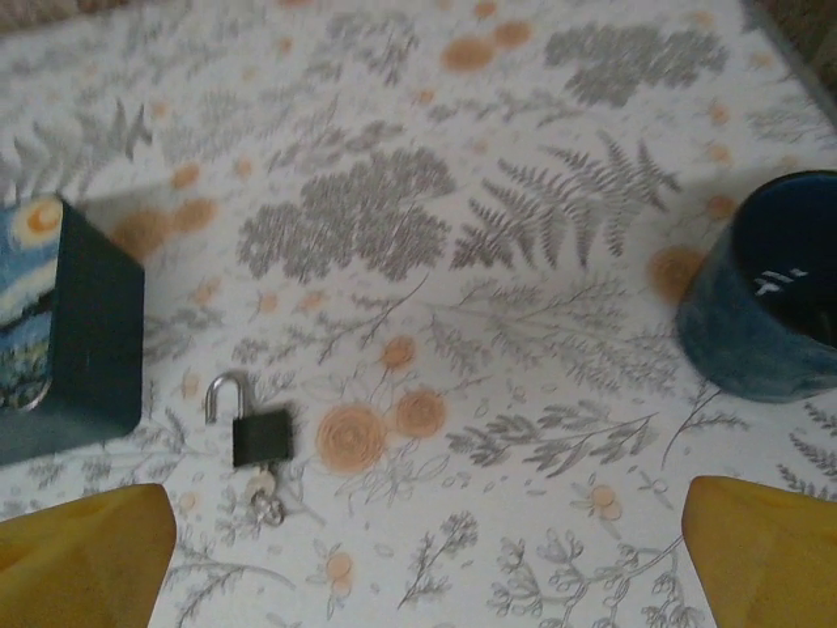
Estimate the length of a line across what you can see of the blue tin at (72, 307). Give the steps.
Real size: about 13.7 cm
Opposite edges: (72, 206), (72, 448)
Size in pixels = 448 - 206 = 242 px
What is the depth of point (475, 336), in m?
0.302
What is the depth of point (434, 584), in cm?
25.1
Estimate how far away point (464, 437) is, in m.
0.279
